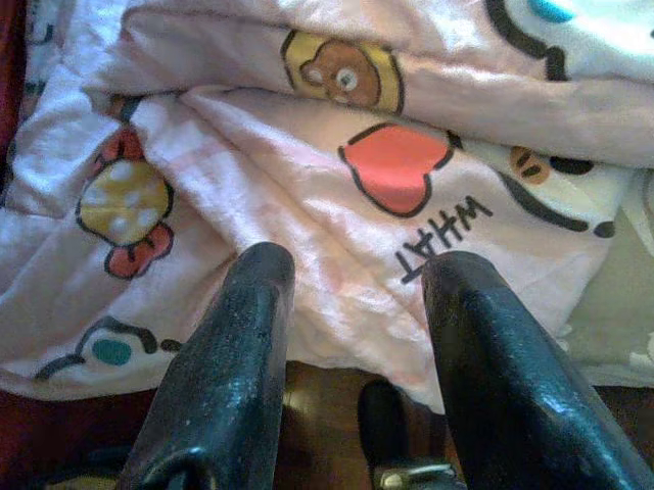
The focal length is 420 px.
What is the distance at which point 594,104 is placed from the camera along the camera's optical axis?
0.22 metres

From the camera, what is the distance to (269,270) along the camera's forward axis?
85 millimetres

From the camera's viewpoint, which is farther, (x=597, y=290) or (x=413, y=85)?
(x=597, y=290)

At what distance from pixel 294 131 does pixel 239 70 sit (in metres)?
0.05

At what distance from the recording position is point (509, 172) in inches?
10.16

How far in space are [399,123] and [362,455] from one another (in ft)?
1.88

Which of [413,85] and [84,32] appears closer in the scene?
[413,85]

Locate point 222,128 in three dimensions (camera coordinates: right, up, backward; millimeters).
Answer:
(-68, 76, -266)

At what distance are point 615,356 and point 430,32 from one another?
0.806 ft

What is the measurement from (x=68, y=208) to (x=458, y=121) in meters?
0.27

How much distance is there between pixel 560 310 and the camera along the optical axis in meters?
0.25

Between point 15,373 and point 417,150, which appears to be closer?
point 417,150

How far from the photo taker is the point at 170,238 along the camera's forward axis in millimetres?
277

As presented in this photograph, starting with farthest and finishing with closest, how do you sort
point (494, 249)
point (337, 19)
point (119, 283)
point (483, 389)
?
point (119, 283), point (494, 249), point (337, 19), point (483, 389)

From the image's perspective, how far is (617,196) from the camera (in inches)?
10.10

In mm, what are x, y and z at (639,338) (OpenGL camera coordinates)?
(210, -63, -273)

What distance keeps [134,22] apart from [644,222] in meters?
0.35

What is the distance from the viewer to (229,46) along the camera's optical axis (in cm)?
23.8

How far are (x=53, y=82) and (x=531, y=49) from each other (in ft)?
1.13

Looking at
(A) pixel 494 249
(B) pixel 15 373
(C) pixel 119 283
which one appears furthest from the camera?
(B) pixel 15 373

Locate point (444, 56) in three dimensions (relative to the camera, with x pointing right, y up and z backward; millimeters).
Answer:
(63, 101, -219)

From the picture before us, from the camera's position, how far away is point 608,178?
25.8 centimetres

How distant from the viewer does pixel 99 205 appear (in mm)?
288
